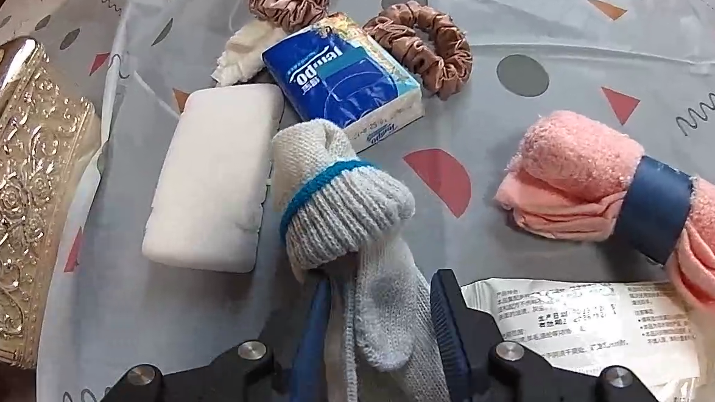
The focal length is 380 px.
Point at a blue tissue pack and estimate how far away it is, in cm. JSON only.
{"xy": [343, 83], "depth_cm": 17.0}
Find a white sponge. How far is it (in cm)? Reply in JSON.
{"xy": [212, 175], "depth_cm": 16.4}
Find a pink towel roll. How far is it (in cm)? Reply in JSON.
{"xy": [632, 199], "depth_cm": 11.8}
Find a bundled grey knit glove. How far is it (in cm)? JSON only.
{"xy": [352, 223], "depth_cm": 10.5}
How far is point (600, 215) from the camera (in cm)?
12.7
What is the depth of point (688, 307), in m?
0.105
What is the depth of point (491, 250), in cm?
15.5
